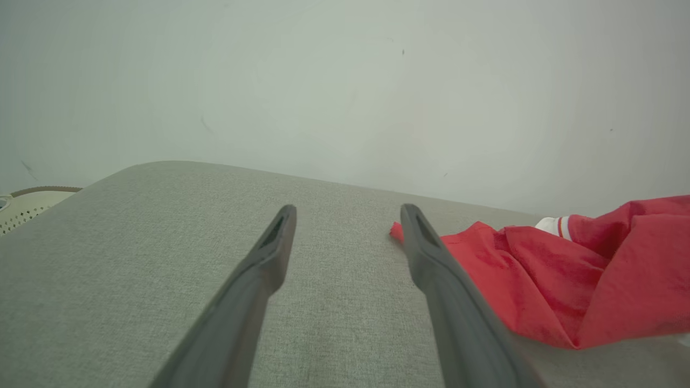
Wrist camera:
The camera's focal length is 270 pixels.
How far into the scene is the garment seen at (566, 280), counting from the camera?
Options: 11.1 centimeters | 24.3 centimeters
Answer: 24.3 centimeters
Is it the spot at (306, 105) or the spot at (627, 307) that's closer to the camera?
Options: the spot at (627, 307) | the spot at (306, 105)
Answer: the spot at (627, 307)
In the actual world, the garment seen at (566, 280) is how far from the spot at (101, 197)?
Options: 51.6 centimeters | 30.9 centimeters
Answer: 51.6 centimeters
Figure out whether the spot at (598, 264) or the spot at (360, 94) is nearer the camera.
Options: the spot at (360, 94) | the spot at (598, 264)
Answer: the spot at (598, 264)
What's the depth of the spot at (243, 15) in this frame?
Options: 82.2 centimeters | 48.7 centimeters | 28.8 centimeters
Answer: 48.7 centimeters
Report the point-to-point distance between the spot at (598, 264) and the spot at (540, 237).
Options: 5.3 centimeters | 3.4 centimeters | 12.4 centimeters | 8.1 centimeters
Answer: 5.3 centimeters
